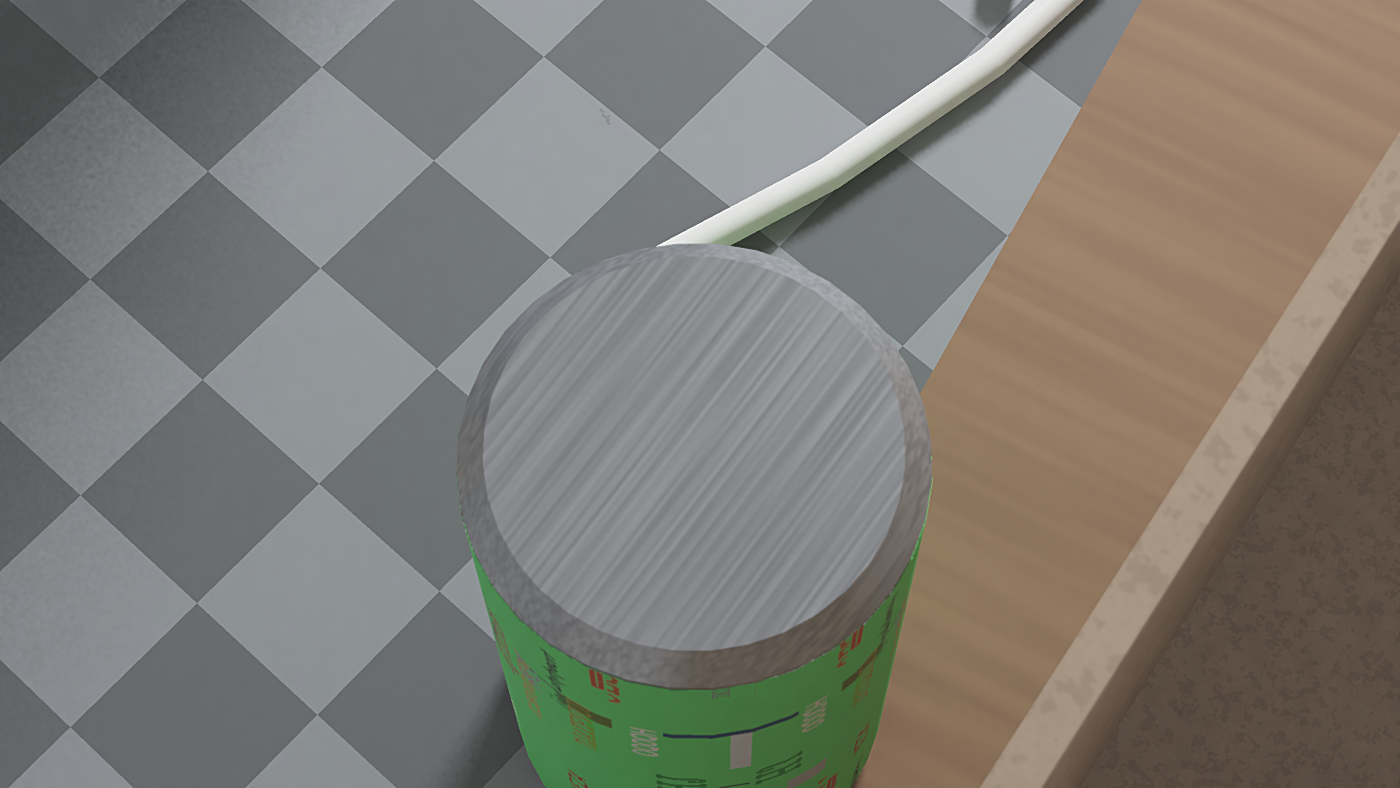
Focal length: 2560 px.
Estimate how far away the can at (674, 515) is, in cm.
35.2
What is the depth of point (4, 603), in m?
0.47
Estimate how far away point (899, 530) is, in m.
0.35
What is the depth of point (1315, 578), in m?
0.47
